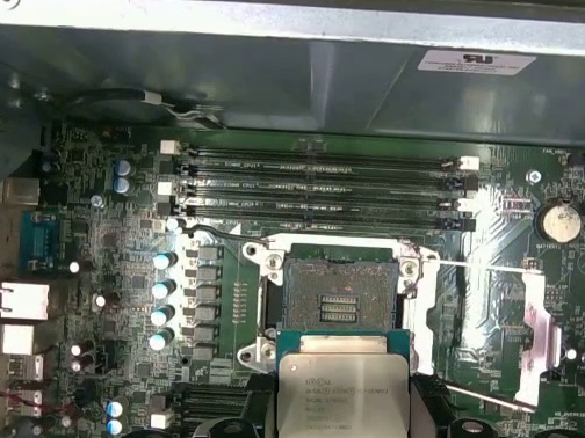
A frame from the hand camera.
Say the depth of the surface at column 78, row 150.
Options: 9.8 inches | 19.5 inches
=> 9.8 inches
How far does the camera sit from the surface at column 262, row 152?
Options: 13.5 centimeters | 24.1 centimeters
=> 24.1 centimeters
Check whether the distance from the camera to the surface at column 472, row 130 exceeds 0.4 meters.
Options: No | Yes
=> No
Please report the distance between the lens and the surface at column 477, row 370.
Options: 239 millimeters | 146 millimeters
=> 239 millimeters
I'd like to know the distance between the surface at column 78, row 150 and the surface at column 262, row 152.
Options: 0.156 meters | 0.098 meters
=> 0.098 meters
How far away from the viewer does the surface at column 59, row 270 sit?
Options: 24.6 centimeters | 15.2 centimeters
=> 24.6 centimeters
